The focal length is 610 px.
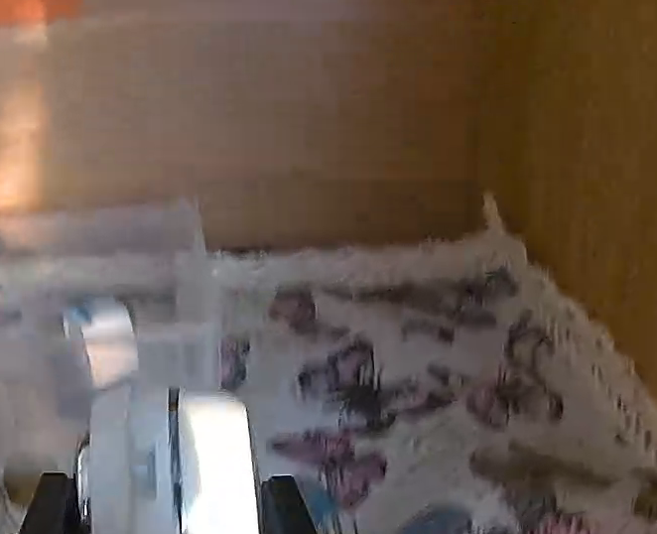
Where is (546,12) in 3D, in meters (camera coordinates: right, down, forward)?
(0.146, -0.161, 0.351)

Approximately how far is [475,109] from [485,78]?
1.23 inches

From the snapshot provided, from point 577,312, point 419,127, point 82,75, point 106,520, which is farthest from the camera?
point 419,127

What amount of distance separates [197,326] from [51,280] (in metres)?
0.236

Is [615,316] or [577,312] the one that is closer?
[615,316]

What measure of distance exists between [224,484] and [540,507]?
17.0 cm

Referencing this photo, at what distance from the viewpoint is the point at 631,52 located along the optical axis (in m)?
0.271

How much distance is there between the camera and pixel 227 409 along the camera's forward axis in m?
0.117

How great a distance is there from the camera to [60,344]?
340mm

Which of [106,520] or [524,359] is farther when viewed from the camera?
[524,359]

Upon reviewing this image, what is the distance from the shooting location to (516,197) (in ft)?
1.383

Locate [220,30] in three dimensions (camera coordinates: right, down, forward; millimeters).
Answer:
(-73, -182, 440)

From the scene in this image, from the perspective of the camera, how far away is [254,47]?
449 millimetres

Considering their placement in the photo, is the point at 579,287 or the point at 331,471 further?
the point at 579,287

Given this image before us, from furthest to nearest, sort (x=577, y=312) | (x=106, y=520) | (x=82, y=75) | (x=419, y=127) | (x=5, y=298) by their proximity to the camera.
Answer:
1. (x=419, y=127)
2. (x=82, y=75)
3. (x=5, y=298)
4. (x=577, y=312)
5. (x=106, y=520)

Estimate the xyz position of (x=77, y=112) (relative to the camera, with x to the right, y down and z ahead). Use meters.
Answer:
(-0.190, -0.126, 0.444)

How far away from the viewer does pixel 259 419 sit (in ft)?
0.945

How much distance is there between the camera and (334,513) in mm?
235

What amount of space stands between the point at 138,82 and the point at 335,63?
0.153 meters

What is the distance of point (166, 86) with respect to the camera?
45.0 cm

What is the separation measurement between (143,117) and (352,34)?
0.176m

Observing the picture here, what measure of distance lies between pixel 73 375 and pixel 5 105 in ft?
0.833

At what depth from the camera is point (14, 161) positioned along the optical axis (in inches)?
17.57
